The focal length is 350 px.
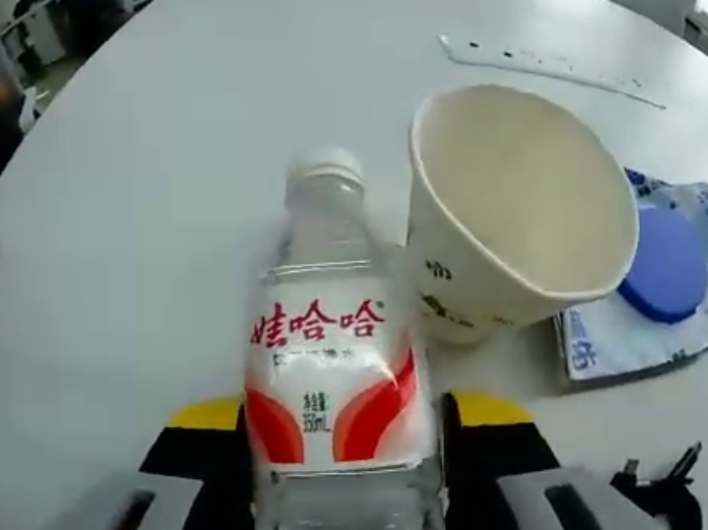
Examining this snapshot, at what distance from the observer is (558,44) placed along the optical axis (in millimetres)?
292

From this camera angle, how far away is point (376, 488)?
0.07 m

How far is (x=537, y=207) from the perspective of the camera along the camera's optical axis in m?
0.11

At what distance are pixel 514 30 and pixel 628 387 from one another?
381mm

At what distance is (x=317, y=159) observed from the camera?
129mm

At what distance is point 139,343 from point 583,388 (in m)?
0.21

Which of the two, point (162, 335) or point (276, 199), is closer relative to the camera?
point (162, 335)

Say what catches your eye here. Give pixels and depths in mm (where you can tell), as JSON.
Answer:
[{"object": "blue disc", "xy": [674, 269]}, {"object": "tilted paper cup", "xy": [521, 225], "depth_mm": 122}, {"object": "clear water bottle", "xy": [336, 395]}]

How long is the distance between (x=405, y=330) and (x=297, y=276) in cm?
3.2

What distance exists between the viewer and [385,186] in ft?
0.58

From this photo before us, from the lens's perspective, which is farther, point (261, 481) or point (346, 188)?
point (346, 188)

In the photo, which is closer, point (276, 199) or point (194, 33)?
point (276, 199)

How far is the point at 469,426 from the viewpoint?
0.08 meters

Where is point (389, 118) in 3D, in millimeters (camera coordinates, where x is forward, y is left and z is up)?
(206, -23, 94)

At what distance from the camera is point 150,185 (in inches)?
7.19

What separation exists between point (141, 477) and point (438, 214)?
0.10 m

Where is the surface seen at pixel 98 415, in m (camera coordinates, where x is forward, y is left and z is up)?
(0.118, 0.119, -0.073)

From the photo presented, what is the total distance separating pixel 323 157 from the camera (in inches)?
5.11
